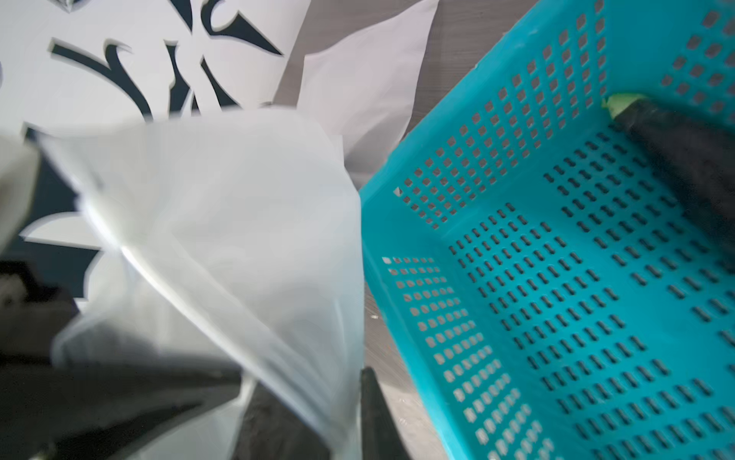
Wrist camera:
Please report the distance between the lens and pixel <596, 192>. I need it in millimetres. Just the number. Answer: 203
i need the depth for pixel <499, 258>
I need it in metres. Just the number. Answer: 0.234
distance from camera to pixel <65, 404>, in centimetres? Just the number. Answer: 8.3
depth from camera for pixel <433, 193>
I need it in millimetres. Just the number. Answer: 222
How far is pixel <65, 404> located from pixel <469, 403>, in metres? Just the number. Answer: 0.187
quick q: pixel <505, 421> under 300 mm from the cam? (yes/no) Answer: Yes
